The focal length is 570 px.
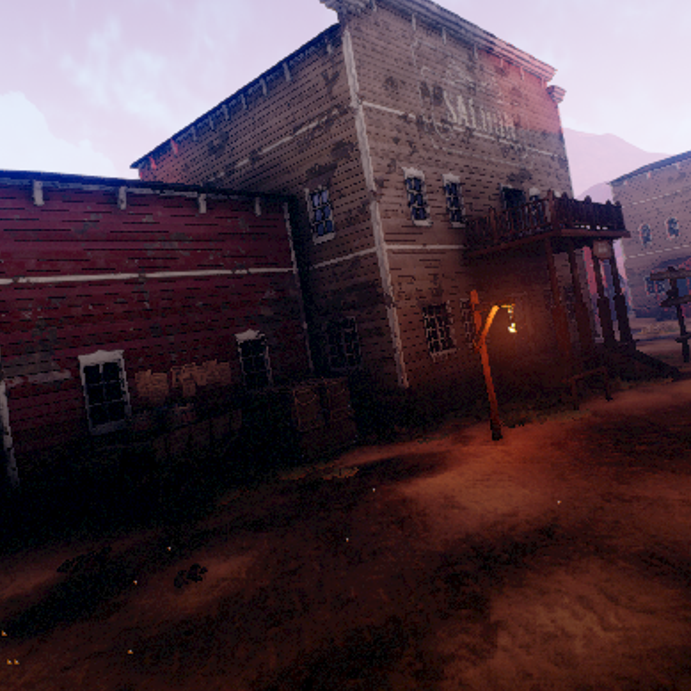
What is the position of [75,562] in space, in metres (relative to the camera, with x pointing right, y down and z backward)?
(-4.31, 3.42, -9.41)

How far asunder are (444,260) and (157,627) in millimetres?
13106

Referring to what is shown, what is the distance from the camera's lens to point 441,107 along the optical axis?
59.0ft

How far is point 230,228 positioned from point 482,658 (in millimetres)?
12562

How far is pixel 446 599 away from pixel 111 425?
8942 millimetres

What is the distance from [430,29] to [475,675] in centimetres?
1868

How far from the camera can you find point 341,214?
52.3 ft

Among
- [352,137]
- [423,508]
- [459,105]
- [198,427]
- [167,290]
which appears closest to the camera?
[423,508]

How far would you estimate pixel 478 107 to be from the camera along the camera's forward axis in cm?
1973

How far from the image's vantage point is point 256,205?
15.8m

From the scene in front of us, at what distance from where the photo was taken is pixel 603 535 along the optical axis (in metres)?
6.96

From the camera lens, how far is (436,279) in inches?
660

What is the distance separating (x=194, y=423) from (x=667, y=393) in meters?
11.7

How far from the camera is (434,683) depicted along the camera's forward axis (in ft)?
15.6

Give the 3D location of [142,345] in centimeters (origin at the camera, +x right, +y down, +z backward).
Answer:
(-466, -5, -1324)

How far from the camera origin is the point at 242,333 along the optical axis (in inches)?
599

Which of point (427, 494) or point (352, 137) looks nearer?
point (427, 494)

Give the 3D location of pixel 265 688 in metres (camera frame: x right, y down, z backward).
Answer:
(-0.69, 2.97, -5.14)

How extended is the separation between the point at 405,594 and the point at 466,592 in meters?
0.67

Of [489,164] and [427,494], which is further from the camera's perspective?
[489,164]

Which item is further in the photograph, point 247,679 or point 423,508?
point 423,508

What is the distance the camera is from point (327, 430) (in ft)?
46.6

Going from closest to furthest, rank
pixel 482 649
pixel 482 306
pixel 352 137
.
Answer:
1. pixel 482 649
2. pixel 482 306
3. pixel 352 137
